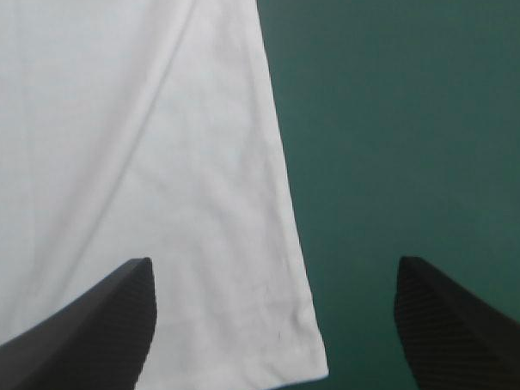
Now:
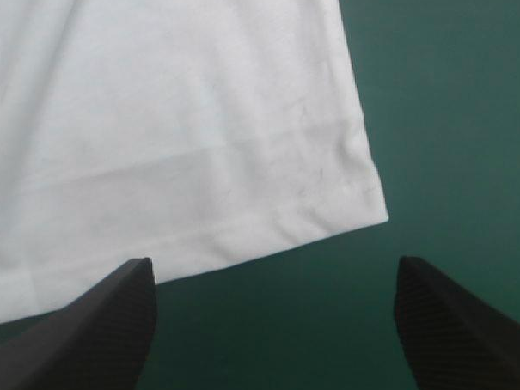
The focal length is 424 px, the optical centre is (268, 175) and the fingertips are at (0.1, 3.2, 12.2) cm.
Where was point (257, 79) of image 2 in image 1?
[232, 268]
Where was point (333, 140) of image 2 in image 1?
[289, 313]
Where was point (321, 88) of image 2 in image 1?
[280, 275]
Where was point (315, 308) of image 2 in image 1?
out of view
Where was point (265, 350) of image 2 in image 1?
out of view
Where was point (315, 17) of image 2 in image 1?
[277, 227]
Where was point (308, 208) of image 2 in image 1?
[268, 363]
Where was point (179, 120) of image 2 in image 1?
[171, 298]
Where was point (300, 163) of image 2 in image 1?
[263, 329]
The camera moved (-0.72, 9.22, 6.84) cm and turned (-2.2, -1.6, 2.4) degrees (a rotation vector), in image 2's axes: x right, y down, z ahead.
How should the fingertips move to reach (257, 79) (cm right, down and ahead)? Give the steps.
Match in image 1: (232, 268)
Lens distortion: small
Corrected for the turn = (232, 268) rotated by (2.2, 1.6, -2.4) degrees = (248, 252)
Shift in y = 252 - 79 = 173 px
Pixels from centre = 252 - 175 = 77 px
Depth = (focal length · move down - pixels from centre · move ahead) / shift = (424 · 9.22 - 77 · 6.84) / 173 = (3909.28 - 526.68) / 173 = 3382.6 / 173 = 19.6 cm
Right of the camera = (x - centre x) · depth / focal length = (257 - 268) · 19.6 / 424 = -0.5 cm
Down from the camera = (y - centre y) · depth / focal length = (79 - 175) · 19.6 / 424 = -4.4 cm
Offset = (right, down, depth) - fingertips = (-0.5, -4.4, 19.6) - (0.1, 3.2, 12.2) = (-0.6, -7.6, 7.4) cm
Would the fingertips close on that exact spot? no
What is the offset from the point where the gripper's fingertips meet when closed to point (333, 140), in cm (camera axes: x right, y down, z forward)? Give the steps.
Match in image 1: (289, 313)
Lens distortion: small
Corrected for the turn = (289, 313) rotated by (2.2, 1.6, -2.4) degrees = (306, 294)
Shift in y = 294 - 140 = 154 px
Pixels from centre = 294 - 175 = 119 px
Depth = (focal length · move down - pixels from centre · move ahead) / shift = (424 · 9.22 - 119 · 6.84) / 154 = (3909.28 - 813.96) / 154 = 3095.32 / 154 = 20.1 cm
Right of the camera = (x - centre x) · depth / focal length = (333 - 268) · 20.1 / 424 = 3.1 cm
Down from the camera = (y - centre y) · depth / focal length = (140 - 175) · 20.1 / 424 = -1.7 cm
Offset = (right, down, depth) - fingertips = (3.1, -1.7, 20.1) - (0.1, 3.2, 12.2) = (3.0, -4.9, 7.9) cm
Would the fingertips close on that exact spot? no
